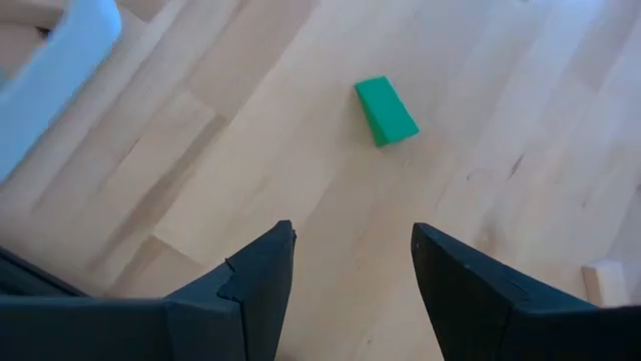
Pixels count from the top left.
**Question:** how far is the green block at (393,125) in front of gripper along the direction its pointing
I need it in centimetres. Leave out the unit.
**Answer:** 17.1

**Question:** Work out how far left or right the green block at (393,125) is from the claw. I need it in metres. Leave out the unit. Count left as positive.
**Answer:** -0.046

